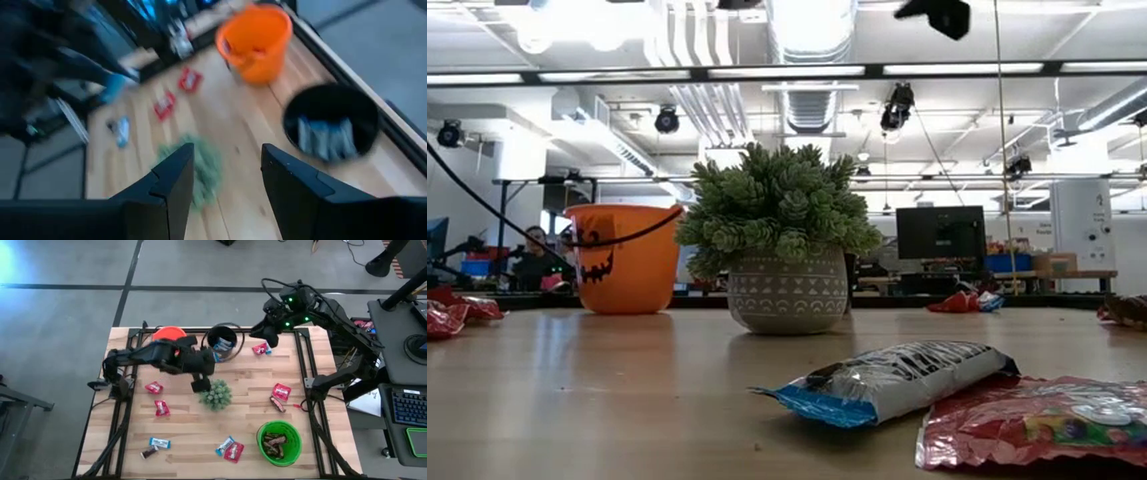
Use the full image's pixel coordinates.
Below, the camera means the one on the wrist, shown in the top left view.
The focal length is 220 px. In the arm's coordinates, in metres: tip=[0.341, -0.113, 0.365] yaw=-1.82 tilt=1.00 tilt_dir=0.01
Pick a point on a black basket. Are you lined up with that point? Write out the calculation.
Black basket: at (330, 123)
Going straight down, the gripper lands at: (292, 232)
Offset right in the image ≈ 0.114 m
Offset up in the image ≈ 0.192 m
Image right, in the arm's axes = (cos(yaw), sin(yaw)) = (cos(-1.82), sin(-1.82)) = (-0.247, -0.969)
Image up, in the arm's axes = (-sin(yaw), cos(yaw)) = (0.969, -0.247)
Move = offset right × image right + offset up × image up = 0.114 × (-0.247, -0.969) + 0.192 × (0.969, -0.247) = (0.158, -0.158) m
Target = tip + move = (0.341, -0.113) + (0.158, -0.158) = (0.499, -0.271) m
Length of the move = √(0.158² + (-0.158)²) = 0.223 m
Lined up (within 0.02 m)? 0.223 ≥ 0.02, so no
